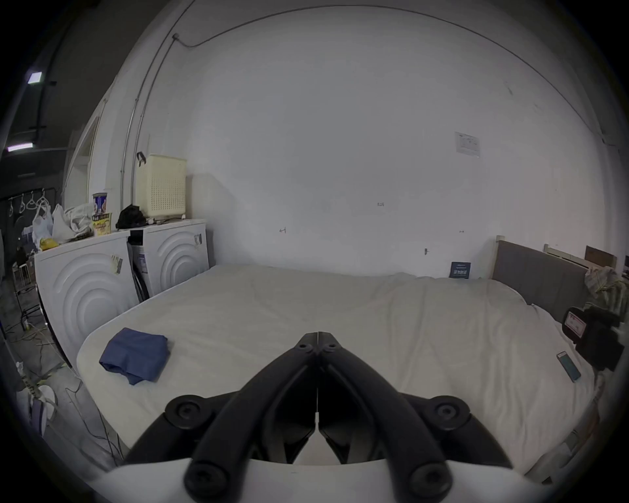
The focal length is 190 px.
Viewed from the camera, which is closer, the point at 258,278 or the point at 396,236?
the point at 258,278

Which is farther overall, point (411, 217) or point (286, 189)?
point (286, 189)

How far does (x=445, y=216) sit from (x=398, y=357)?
1.02 meters

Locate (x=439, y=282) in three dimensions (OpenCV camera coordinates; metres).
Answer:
(0.783, 0.189, 0.998)

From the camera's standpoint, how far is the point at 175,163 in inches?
42.04

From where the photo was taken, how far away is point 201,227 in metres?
1.21

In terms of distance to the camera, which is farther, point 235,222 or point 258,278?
point 235,222

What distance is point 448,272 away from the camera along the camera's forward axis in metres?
1.10

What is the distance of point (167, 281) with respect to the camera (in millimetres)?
898

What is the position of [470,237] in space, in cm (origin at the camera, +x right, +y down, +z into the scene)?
(110.1, -10.5, 102.0)

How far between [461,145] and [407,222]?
0.74 m

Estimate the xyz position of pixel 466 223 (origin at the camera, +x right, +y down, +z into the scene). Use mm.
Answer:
(1049, -196, 1012)

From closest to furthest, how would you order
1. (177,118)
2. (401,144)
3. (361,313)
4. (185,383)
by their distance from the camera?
(185,383)
(361,313)
(401,144)
(177,118)

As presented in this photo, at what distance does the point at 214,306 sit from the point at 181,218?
3.253 ft

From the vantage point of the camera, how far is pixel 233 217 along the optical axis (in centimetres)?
134.2

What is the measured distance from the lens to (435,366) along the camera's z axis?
0.39 metres

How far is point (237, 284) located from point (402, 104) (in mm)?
1564

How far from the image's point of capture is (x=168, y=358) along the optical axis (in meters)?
0.37

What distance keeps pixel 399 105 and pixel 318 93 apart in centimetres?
57.8

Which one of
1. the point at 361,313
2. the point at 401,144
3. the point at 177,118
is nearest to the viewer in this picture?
the point at 361,313

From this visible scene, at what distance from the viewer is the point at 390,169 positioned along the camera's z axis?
1062mm

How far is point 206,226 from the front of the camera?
1.41m

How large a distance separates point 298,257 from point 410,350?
0.95 m
